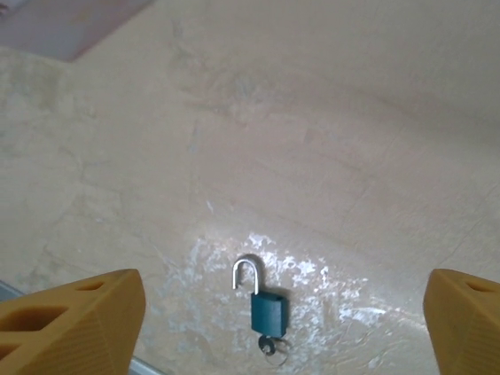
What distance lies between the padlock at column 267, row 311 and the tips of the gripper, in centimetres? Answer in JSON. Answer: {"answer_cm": 15}
